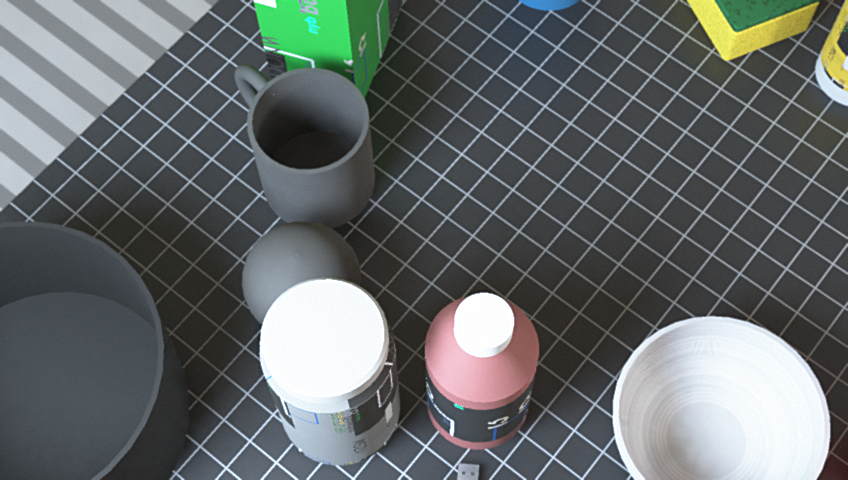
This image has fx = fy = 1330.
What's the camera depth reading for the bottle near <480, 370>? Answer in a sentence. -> The bottle near <480, 370> lies at roughly 69.2 cm from the camera.
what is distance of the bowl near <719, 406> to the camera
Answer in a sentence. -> The camera's distance to the bowl near <719, 406> comes out to 79.1 cm.
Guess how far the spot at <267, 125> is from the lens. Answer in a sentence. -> The photo places the spot at <267, 125> at a depth of 83.0 cm.
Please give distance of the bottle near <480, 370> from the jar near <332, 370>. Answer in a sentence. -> The real-world distance between the bottle near <480, 370> and the jar near <332, 370> is approximately 7.8 cm.
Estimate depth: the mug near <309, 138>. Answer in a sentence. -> Judging by eye, the mug near <309, 138> is 87.0 cm from the camera.
